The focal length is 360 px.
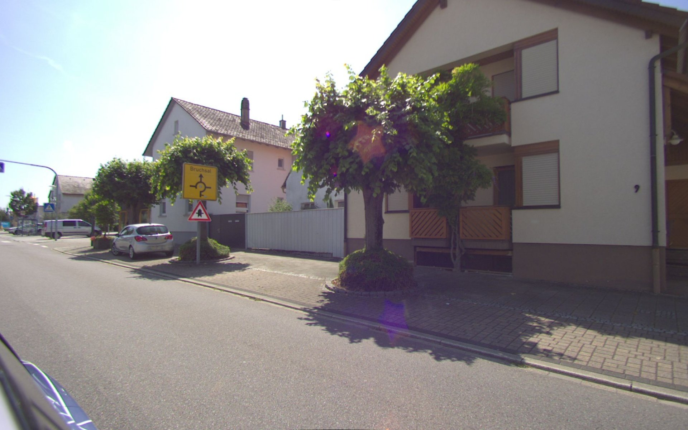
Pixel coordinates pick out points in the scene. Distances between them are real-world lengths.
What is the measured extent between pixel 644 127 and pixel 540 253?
3.43 m

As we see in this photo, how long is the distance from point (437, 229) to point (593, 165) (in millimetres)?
4059

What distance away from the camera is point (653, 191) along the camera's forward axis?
7602 mm

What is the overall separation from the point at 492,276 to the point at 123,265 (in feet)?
41.6

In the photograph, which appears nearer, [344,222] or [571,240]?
[571,240]

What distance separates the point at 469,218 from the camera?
9.93 meters

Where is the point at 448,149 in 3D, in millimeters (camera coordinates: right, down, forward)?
(2681, -1530, 8729)

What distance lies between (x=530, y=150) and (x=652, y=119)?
2.42m

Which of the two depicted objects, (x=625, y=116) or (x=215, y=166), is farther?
(x=215, y=166)

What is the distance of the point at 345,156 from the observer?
7.74m

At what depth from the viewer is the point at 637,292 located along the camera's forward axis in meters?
7.32

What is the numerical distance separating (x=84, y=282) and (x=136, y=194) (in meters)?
11.5

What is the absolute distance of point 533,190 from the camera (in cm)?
921

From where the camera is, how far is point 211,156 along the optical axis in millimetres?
13666

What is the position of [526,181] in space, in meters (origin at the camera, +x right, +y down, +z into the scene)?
(4.92, -0.81, 9.33)

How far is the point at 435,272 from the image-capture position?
10.1 metres

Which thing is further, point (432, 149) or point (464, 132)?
point (464, 132)

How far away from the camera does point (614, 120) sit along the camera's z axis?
8.09 meters

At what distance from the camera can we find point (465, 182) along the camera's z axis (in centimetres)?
895

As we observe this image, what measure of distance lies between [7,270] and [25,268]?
669 mm

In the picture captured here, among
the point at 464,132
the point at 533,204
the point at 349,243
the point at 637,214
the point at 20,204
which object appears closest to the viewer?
the point at 637,214

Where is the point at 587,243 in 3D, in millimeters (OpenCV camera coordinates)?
(5814, 676, 8354)

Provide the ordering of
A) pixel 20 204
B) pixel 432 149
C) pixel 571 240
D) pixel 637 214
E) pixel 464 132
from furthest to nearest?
pixel 20 204, pixel 464 132, pixel 571 240, pixel 637 214, pixel 432 149
